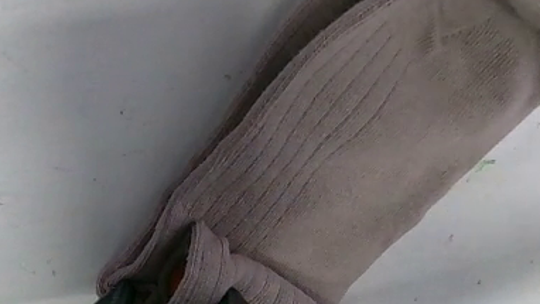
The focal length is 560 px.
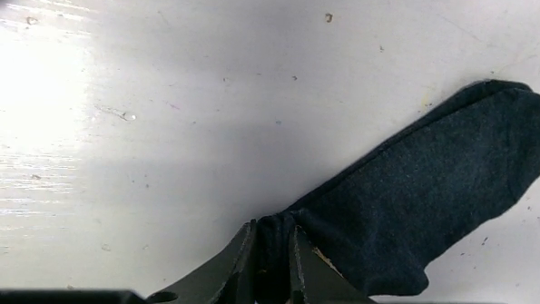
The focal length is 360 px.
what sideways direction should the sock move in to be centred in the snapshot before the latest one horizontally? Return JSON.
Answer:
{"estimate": "left"}
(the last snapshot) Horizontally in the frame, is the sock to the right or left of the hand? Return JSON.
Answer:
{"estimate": "right"}
